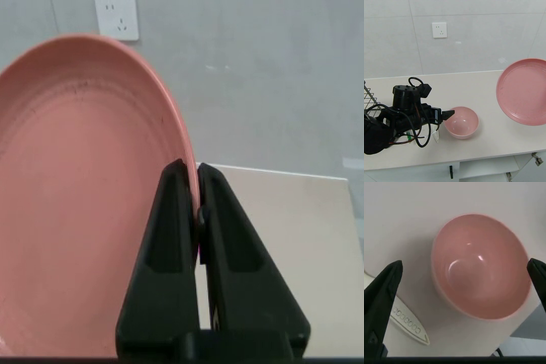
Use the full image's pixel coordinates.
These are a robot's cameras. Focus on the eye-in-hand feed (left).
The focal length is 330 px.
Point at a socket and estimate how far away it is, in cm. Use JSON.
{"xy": [117, 18], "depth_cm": 59.7}
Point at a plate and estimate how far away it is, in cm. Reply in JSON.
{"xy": [59, 192], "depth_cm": 17.4}
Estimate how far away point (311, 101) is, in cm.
59.8
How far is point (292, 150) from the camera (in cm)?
66.7
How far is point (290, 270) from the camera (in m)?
0.451
